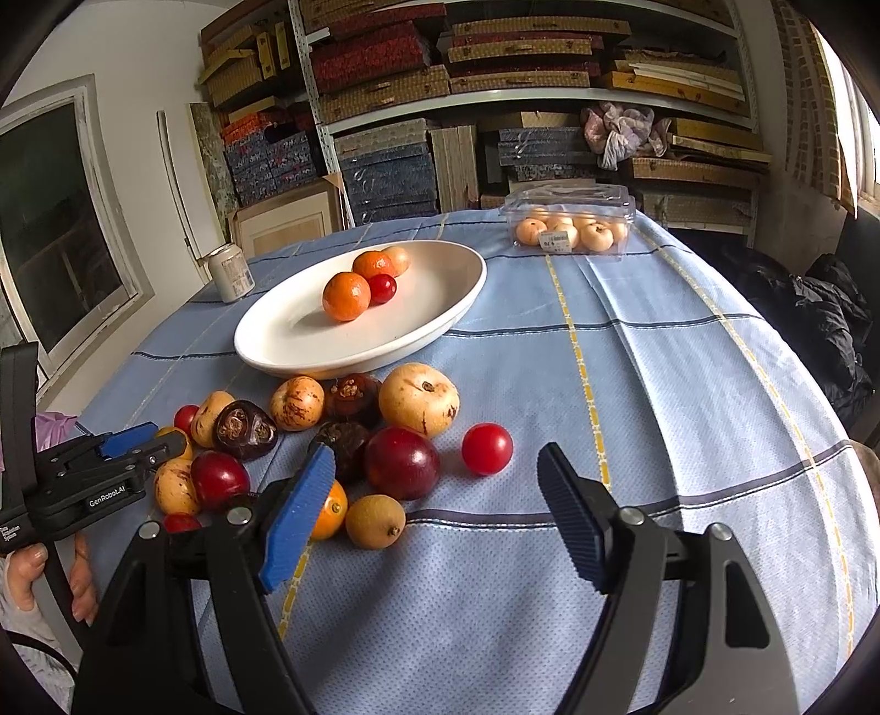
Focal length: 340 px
Q: In image coordinates where x increases rightward, what sign, negative or positive, does the horizontal displacement from the small red fruit @ (185,416) to the red tomato @ (487,445) have?
Options: negative | positive
A: positive
Q: Does nudging the small red fruit @ (185,416) on its left side, as the camera sees it, move it farther or closer, relative to the dark red fruit @ (401,462)?
Options: farther | closer
A: closer
Q: Which side of the photo is the white oval plate @ (285,336) on, right or left?
Options: left | right
A: left
